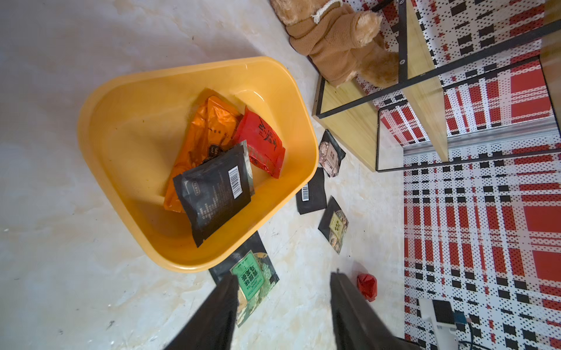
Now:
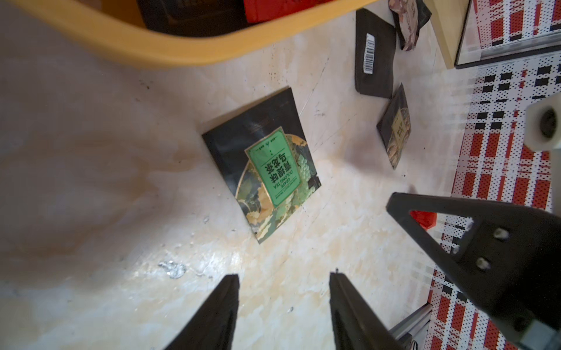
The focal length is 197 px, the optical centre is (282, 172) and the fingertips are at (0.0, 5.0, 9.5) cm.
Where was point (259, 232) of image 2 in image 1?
[238, 320]
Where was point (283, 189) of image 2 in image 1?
[253, 288]
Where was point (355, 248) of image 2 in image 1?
[312, 322]
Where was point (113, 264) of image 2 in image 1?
out of view
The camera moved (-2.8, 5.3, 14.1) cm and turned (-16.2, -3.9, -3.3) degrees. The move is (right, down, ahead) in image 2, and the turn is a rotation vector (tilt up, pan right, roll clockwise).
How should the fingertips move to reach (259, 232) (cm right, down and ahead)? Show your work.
Match in image 1: (238, 320)
Lens distortion: small, but non-square pixels can throw off triangulation
Depth by eye ≈ 15.7 cm
Right of the camera ≈ -1.9 cm
Down from the camera ≈ 4.5 cm
Offset = (right, down, depth) − fingertips = (-1.9, 4.5, 15.7) − (0.0, 5.0, 9.5) = (-1.9, -0.5, 6.2) cm
Between the fingers? no
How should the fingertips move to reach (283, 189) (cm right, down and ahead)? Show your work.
Match in image 1: (253, 288)
Lens distortion: small, but non-square pixels can throw off triangulation
Depth by eye ≈ 16.2 cm
Right of the camera = (x − centre x) × depth / focal length = (283 − 282) × 16.2 / 197 = 0.1 cm
Down from the camera = (y − centre y) × depth / focal length = (189 − 172) × 16.2 / 197 = 1.4 cm
Offset = (right, down, depth) − fingertips = (0.1, 1.4, 16.2) − (0.0, 5.0, 9.5) = (0.1, -3.6, 6.7) cm
Between the fingers? no
